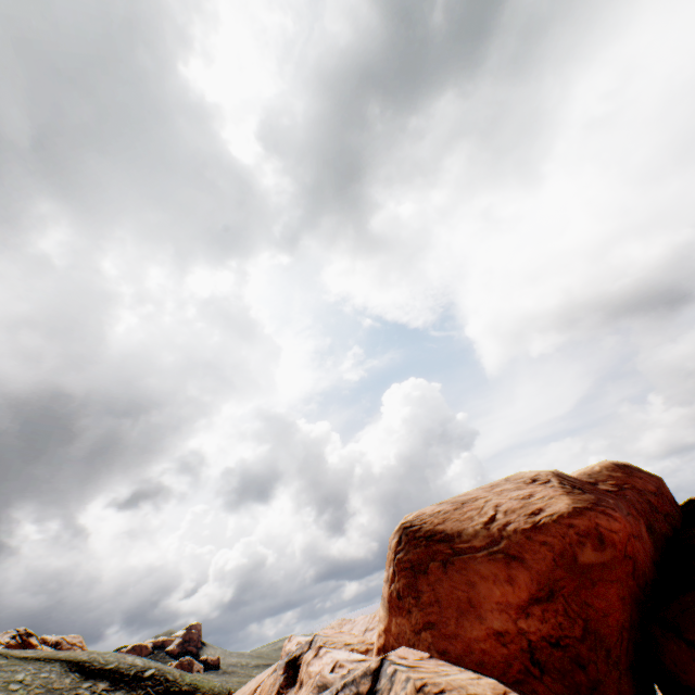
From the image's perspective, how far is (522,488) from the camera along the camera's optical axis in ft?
56.0

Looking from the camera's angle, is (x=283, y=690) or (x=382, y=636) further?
(x=283, y=690)

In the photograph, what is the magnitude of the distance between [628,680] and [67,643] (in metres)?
99.6

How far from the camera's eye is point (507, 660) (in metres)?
11.2

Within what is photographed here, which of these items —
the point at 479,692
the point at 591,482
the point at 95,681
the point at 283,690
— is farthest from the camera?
the point at 95,681

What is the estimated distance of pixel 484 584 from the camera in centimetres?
1234

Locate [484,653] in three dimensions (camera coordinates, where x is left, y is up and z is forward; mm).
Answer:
(-4506, -10027, 11398)

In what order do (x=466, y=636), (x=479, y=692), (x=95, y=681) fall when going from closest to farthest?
(x=479, y=692) < (x=466, y=636) < (x=95, y=681)

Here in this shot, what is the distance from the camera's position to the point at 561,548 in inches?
496

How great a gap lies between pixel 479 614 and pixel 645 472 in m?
17.3

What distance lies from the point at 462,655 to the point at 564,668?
10.5ft

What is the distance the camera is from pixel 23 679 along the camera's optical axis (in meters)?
35.9

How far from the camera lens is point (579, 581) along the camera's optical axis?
12.6m

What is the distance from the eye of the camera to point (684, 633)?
11.2 meters

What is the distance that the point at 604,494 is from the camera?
56.6 ft

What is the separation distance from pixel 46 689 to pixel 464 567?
49.7 metres

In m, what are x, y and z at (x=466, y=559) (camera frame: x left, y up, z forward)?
(-4.53, -8.09, 13.24)

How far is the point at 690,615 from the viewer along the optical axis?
11.4 meters

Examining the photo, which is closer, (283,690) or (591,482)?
(591,482)

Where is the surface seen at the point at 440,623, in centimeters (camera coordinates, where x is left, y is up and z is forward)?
(-337, -1002, 1260)

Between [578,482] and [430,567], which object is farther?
[578,482]

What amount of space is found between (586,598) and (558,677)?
2684 millimetres

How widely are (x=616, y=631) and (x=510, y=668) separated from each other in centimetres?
409
